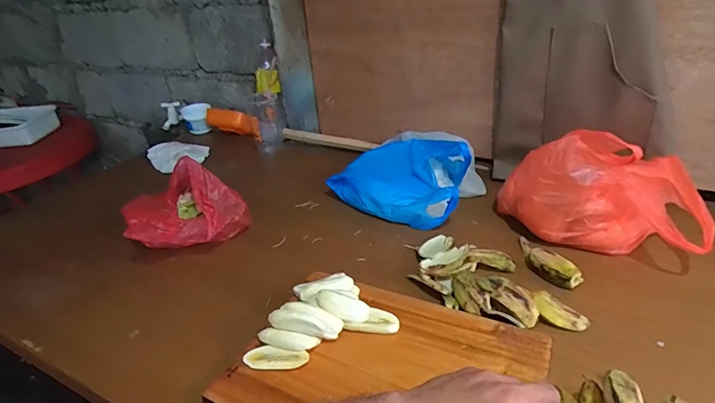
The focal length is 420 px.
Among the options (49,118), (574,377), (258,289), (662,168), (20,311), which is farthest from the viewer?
(49,118)

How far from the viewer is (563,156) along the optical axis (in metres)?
0.63

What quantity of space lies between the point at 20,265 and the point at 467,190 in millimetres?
1089

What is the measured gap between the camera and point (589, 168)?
2.027 feet

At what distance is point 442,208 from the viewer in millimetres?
771

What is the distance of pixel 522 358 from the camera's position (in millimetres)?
509

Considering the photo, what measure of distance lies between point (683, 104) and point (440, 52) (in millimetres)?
463

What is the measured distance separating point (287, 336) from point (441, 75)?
68.0 centimetres

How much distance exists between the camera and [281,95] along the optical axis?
1.23 m

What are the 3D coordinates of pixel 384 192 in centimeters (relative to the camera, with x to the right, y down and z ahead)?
(5.2, -1.9, 82.6)

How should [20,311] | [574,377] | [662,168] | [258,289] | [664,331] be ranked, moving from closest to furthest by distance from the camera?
[574,377] → [664,331] → [662,168] → [258,289] → [20,311]

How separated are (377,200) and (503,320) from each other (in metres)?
0.34

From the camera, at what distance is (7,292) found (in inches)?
40.65

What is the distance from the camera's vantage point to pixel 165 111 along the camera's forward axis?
156.7 centimetres

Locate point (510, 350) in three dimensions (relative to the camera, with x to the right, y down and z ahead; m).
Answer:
(0.191, 0.185, 0.522)

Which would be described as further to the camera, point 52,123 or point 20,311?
point 52,123

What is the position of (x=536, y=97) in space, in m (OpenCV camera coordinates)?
(0.356, -0.207, 0.834)

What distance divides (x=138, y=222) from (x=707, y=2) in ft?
3.34

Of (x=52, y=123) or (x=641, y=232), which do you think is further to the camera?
(x=52, y=123)

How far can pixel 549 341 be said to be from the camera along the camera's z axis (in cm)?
52.8

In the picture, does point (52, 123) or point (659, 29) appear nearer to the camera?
point (659, 29)

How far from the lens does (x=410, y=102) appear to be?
3.287ft

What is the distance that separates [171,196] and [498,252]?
600 mm
